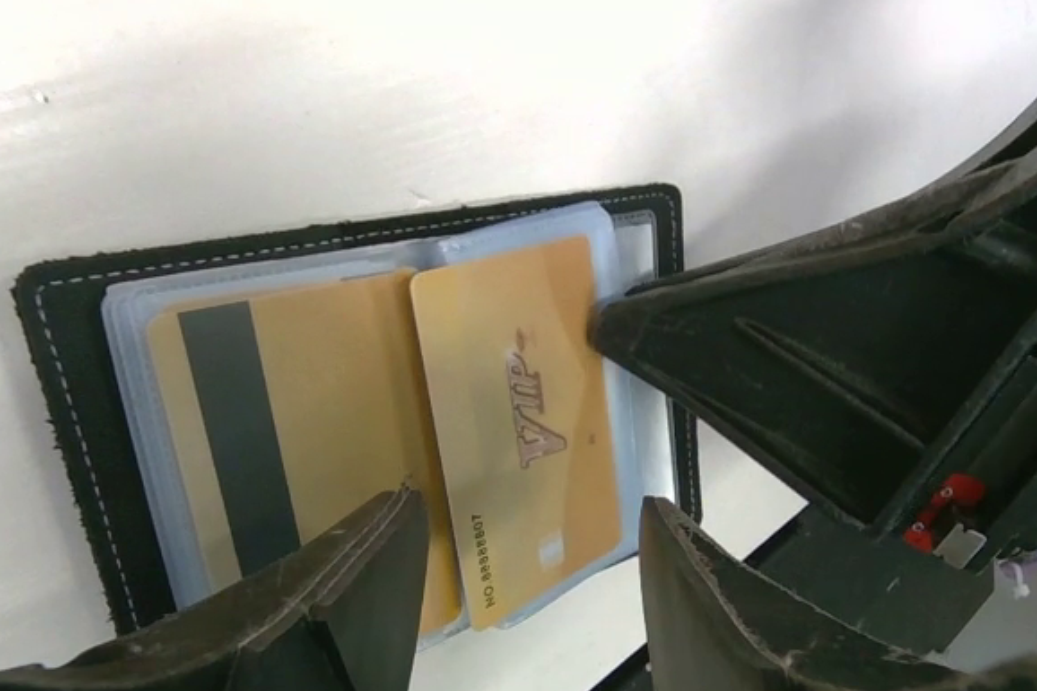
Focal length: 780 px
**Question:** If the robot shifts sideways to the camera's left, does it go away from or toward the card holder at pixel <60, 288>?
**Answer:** toward

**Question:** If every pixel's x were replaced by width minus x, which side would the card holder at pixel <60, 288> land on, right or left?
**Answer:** right

